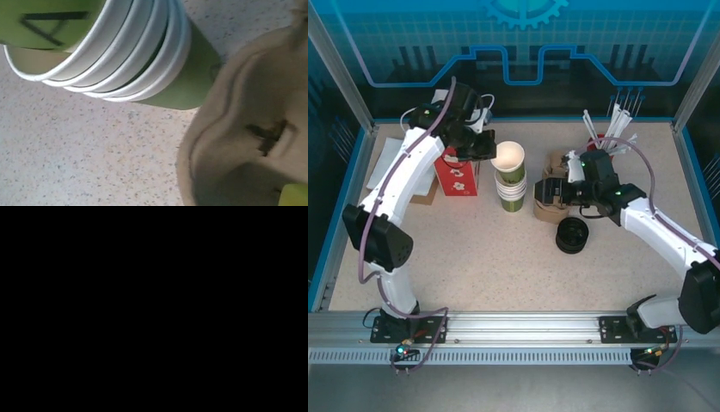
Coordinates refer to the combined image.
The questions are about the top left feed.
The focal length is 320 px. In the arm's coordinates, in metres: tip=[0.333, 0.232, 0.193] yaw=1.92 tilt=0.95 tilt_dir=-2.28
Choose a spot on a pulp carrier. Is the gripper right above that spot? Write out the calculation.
Pulp carrier: pixel (276, 120)
Going straight down, the gripper lands at: (222, 196)
Error right in the image ≈ 0.025 m
Error up in the image ≈ 0.037 m
Image right, in the arm's axes = (cos(yaw), sin(yaw)) = (cos(1.92), sin(1.92)) = (-0.342, 0.940)
Image up, in the arm's axes = (-sin(yaw), cos(yaw)) = (-0.940, -0.342)
Move = error right × image right + error up × image up = 0.025 × (-0.342, 0.940) + 0.037 × (-0.940, -0.342) = (-0.043, 0.011) m
Goal = tip + move = (0.333, 0.232) + (-0.043, 0.011) = (0.290, 0.243) m
Distance to move = √((-0.043)² + 0.011²) = 0.044 m
Lined up (within 0.02 m)? 0.044 ≥ 0.02, so no
